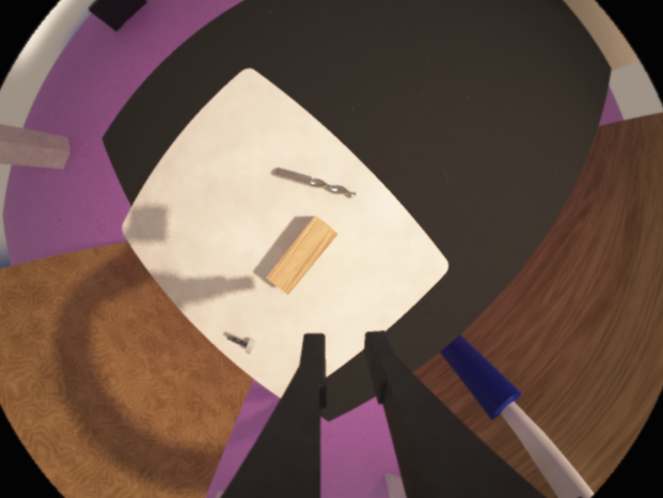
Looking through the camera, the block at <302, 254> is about 21.7 centimeters away.
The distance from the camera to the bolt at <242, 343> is 25.4 centimeters.
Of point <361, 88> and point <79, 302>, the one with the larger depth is point <79, 302>.
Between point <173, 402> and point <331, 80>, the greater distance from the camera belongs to point <173, 402>.
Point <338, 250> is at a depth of 25.1 centimeters.
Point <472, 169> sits 24.0 centimeters from the camera.
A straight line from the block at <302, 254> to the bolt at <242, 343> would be 14.6 centimeters long.
